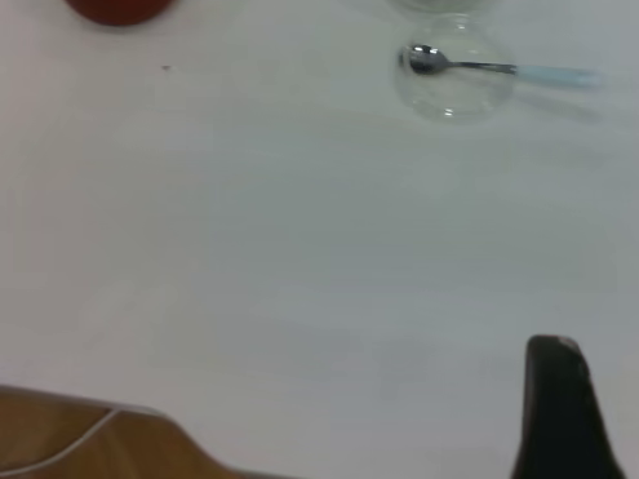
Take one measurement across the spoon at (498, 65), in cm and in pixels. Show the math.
True size ≈ 13.7 cm
Endpoints: (409, 58), (596, 74)
Apparent size = √((596 − 409)² + (74 − 58)²) = 188 px
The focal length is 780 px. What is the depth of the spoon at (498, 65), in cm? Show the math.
Depth = focal length × true size ÷ apparent size = 780 × 13.7 ÷ 188 = 56.8 cm
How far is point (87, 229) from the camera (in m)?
0.52
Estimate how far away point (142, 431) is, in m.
1.44
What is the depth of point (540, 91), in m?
0.56
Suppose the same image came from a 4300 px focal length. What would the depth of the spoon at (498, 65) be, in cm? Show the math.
Depth = focal length × true size ÷ apparent size = 4300 × 13.7 ÷ 188 = 313.4 cm
